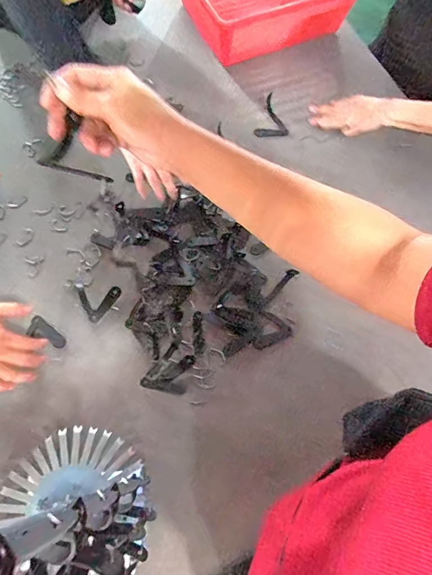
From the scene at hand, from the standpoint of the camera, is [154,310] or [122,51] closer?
[154,310]

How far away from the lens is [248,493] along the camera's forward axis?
627 mm

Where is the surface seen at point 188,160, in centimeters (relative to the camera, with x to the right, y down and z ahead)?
(-2.3, -10.8, 34.5)

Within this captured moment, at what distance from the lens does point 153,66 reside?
89.3 centimetres

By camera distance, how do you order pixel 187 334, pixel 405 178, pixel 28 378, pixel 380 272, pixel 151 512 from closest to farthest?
pixel 380 272 < pixel 151 512 < pixel 28 378 < pixel 187 334 < pixel 405 178

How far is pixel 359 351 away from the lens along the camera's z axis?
694 millimetres

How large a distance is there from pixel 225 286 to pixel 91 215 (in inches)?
11.49

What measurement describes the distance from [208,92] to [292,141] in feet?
0.714

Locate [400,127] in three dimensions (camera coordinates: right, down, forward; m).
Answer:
(0.402, -0.350, 0.887)

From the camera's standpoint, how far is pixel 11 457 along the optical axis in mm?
618

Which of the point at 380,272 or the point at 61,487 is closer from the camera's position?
the point at 380,272

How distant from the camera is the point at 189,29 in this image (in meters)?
1.005

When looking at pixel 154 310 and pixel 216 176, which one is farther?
pixel 154 310

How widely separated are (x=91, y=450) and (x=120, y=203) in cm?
43.6

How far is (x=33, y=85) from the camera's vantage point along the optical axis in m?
0.893

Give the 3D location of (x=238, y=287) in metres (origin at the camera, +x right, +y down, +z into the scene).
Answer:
(0.040, -0.001, 0.737)

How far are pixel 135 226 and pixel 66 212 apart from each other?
142 millimetres

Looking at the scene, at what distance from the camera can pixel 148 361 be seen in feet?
2.206

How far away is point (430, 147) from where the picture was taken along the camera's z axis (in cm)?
88.9

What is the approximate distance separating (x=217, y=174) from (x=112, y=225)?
0.463 metres

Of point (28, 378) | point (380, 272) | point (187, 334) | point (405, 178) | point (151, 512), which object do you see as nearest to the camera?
point (380, 272)

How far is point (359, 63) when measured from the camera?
96.8 cm

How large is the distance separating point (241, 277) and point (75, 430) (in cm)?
37.0
